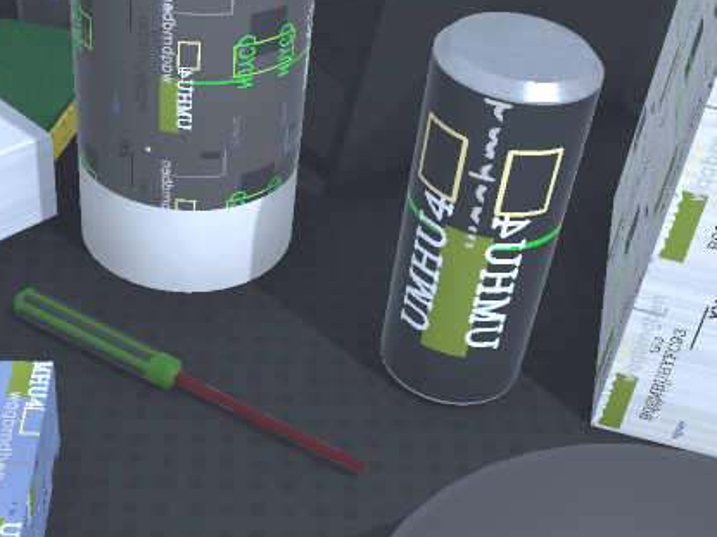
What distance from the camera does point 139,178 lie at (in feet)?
1.328

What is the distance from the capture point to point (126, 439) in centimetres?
37.4

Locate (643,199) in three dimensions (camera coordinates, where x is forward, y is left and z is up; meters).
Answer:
(0.411, -0.105, 0.026)

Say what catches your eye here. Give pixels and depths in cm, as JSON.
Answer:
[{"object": "can", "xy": [486, 201], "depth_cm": 34.4}, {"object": "screwdriver", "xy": [147, 361], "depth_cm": 38.9}]

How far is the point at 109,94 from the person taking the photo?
0.389 m

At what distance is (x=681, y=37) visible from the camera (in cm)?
41.6

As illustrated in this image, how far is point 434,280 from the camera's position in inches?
14.57

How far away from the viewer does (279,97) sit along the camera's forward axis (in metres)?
0.400

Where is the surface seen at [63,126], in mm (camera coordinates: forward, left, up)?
(493, 132, 63)

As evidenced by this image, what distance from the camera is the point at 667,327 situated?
0.370 metres

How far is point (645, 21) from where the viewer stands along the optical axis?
1.827 ft
